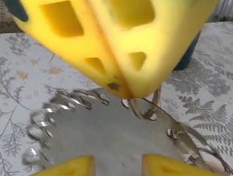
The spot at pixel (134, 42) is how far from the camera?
Around 6.8 cm.
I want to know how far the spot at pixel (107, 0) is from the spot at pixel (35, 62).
Around 40.8 cm.
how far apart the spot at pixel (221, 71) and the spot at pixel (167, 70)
Around 47.3 cm.
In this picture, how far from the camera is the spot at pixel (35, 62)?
Around 45.2 cm.
